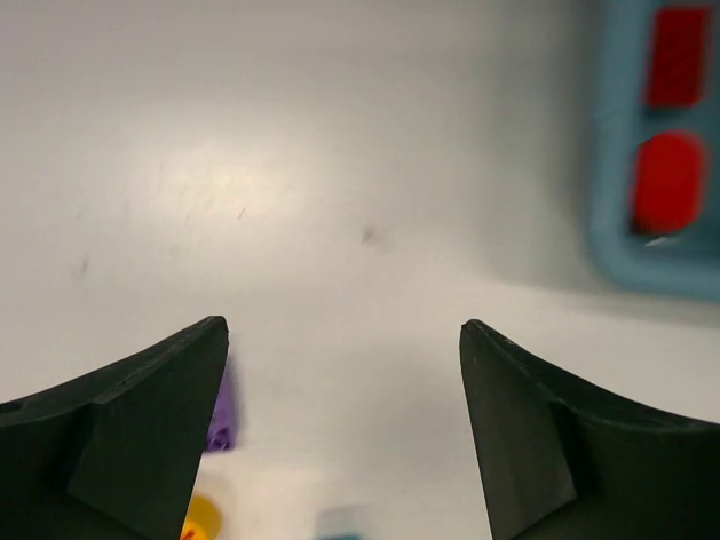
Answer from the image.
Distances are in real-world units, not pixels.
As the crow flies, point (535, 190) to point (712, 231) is 12.0 cm.
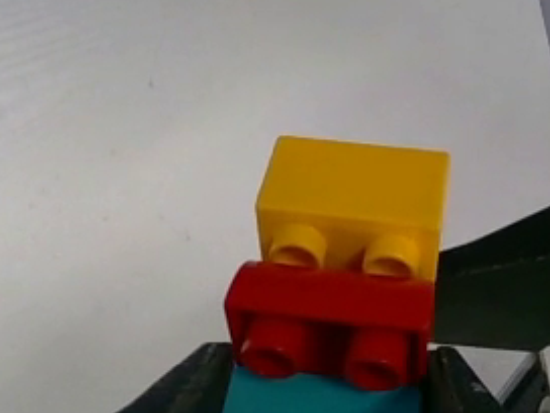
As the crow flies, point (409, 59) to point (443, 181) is 36.9 cm.
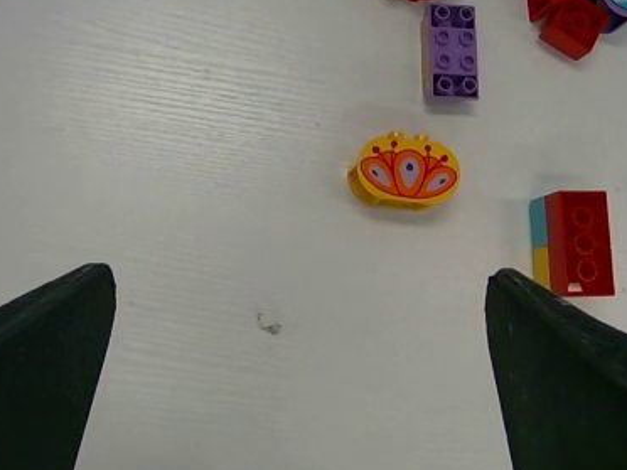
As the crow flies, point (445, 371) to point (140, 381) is 18.4 cm.
